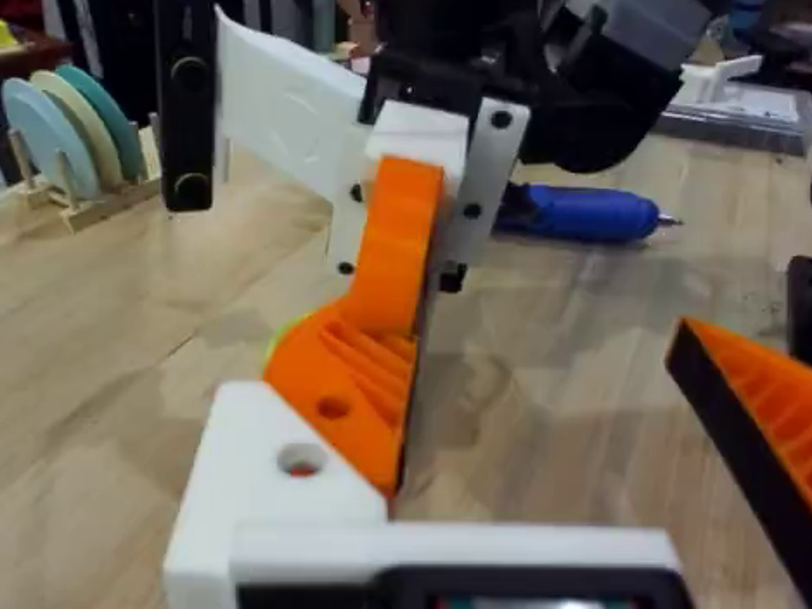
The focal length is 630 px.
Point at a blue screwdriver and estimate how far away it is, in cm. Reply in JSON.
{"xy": [579, 211], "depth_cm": 54.6}
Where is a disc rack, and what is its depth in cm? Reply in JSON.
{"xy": [77, 134], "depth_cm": 53.2}
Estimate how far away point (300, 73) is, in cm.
27.4
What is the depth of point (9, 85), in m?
0.529
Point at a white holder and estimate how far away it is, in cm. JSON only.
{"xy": [87, 210], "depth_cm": 57.0}
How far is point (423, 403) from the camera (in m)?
0.402
